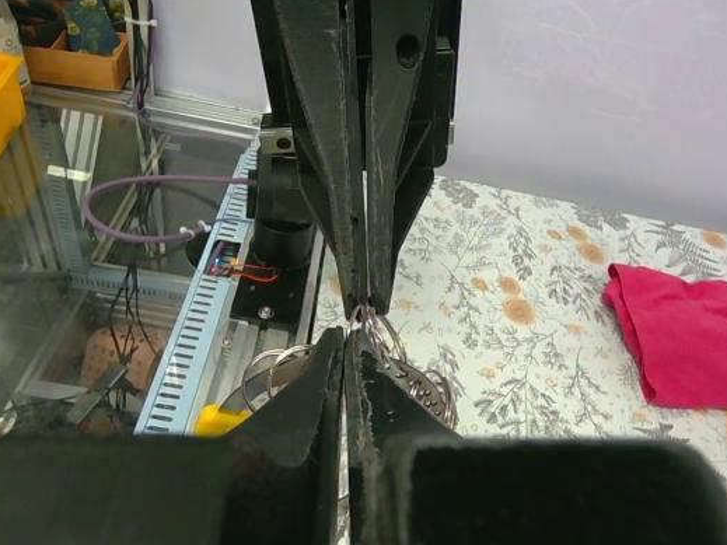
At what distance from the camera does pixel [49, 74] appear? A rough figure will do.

75 cm

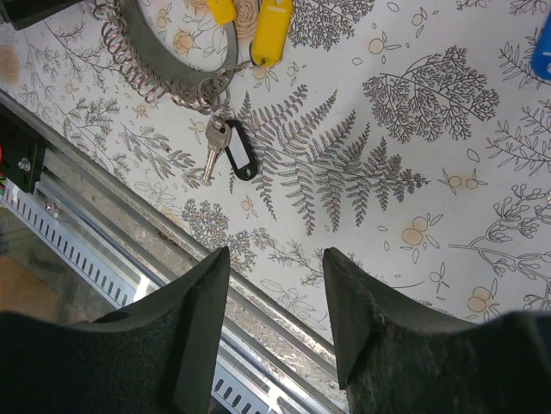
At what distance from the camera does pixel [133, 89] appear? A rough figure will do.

29 cm

